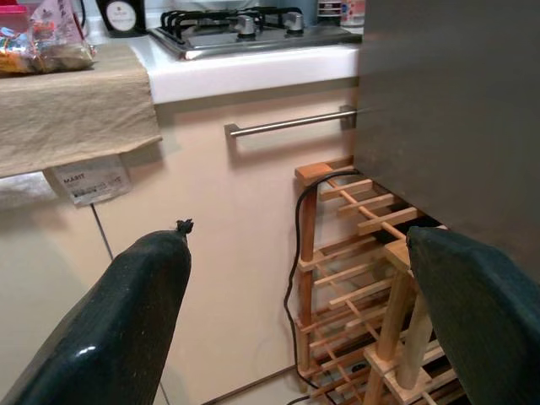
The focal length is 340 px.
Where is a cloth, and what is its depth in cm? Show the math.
Pixel: (61, 118)
Opposite edges: (62, 73), (81, 159)
Apparent span = √((81 − 62)² + (159 − 73)²) = 88 px
True span ≈ 9.0 cm
Depth = focal length × true span ÷ apparent span = 340 × 9.0 ÷ 88 = 34.8 cm
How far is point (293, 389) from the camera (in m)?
0.83
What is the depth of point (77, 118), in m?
0.35
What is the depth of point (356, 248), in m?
0.60
